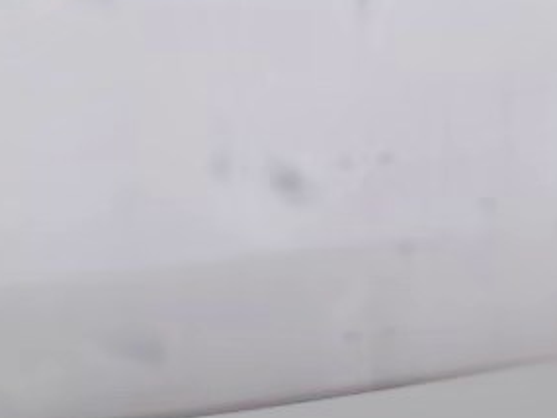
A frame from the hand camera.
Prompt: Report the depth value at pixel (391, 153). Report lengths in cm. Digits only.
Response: 78.4

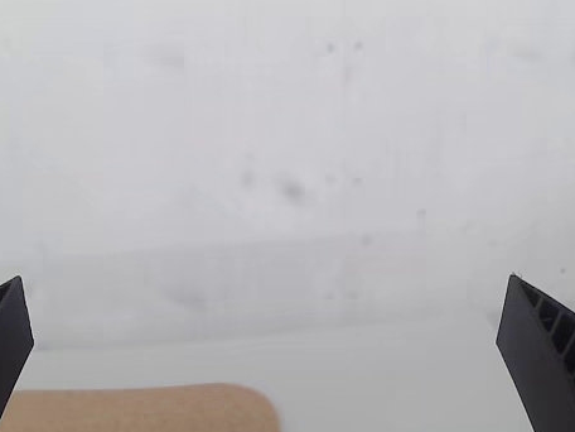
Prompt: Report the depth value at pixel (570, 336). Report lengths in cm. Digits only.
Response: 11.9

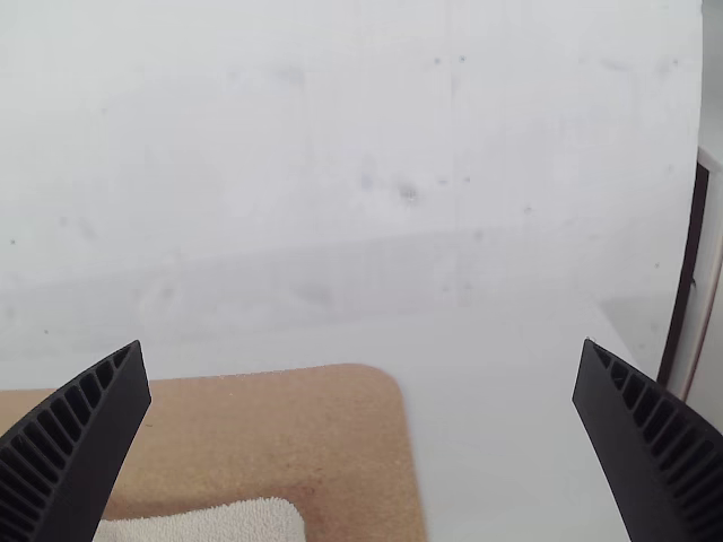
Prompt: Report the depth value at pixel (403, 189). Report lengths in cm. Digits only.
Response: 74.0

